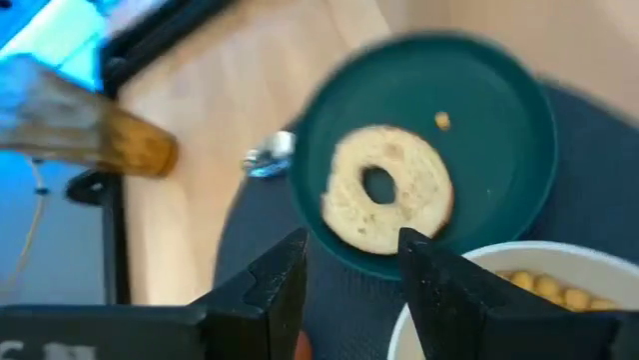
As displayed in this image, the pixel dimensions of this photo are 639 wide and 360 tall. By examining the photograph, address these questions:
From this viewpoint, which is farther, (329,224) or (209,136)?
(209,136)

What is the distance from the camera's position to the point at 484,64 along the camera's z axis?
0.806 ft

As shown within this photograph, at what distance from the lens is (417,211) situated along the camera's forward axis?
0.24 meters

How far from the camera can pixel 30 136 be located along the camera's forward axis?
27.6 centimetres

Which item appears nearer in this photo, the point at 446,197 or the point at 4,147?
the point at 446,197

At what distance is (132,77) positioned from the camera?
1.583 ft

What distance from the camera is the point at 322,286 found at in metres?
0.28

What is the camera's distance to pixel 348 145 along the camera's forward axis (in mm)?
279

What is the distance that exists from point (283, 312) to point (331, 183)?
0.694 feet

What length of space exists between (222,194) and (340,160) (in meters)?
0.15

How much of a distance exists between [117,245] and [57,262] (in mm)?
141

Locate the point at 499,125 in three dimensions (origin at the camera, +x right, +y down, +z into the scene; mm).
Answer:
(131, -43, 237)

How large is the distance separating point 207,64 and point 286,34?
0.388 ft

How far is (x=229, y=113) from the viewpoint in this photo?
378mm

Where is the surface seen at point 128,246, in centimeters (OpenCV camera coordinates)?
(-24.2, 7.9, 40.0)

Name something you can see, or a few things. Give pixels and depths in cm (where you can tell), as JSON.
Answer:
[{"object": "ring", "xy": [387, 190]}, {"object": "spoon", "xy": [270, 155], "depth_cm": 31.4}]

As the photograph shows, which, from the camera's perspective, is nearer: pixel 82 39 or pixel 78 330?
pixel 78 330

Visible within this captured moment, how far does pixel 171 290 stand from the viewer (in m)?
0.35
